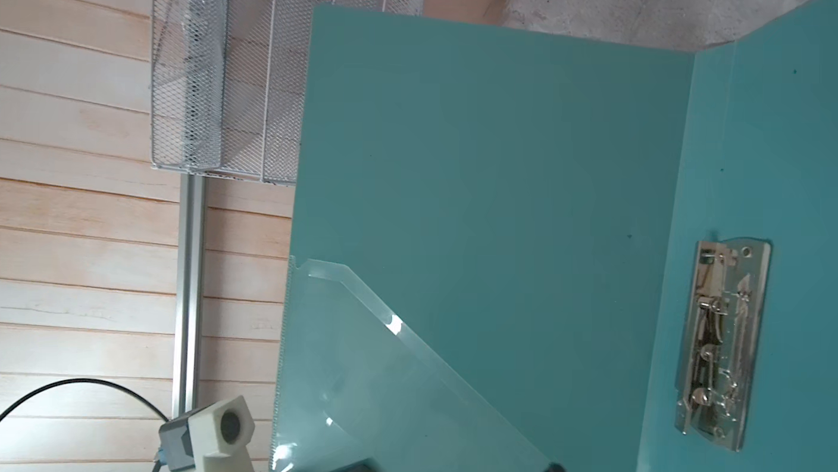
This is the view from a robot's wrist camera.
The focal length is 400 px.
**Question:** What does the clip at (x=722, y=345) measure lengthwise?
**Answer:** About 10.0 cm

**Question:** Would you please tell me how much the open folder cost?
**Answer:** I'm sorry, but the folder's price can't be told from this photo.

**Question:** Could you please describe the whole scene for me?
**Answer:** An open teal folder with a metal clip mechanism and a clear diagonal pocket fills much of the view. Behind it are pale wooden planks, a silver wire mesh basket and a metal rail. At the lower left there is a white and grey device near a black cable.

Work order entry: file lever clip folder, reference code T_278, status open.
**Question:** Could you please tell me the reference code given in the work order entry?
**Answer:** The reference code in the work order entry is T_278.

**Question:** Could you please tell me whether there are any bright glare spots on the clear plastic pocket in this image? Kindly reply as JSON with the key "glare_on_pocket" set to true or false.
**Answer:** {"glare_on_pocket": true}

